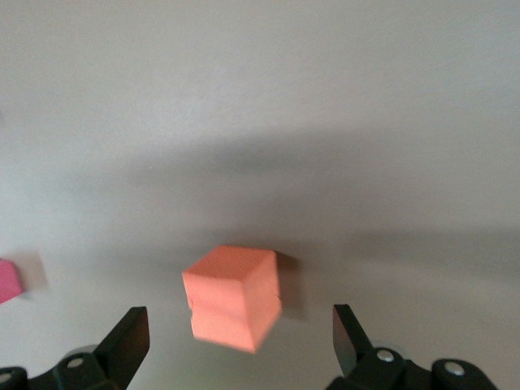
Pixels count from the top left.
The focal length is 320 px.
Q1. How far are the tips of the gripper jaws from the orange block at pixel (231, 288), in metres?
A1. Around 0.069 metres

